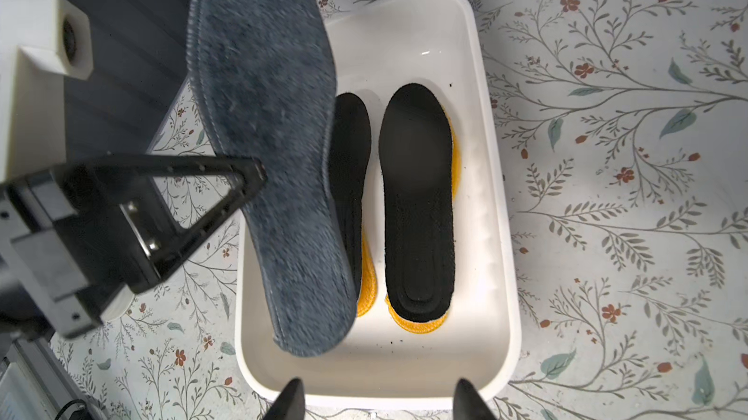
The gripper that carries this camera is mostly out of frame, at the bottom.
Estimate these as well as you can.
Query: how far the fuzzy grey-blue insole @ (266, 136) from gripper fingers
(in mm) Format: JSON
Result: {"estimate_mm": 161}
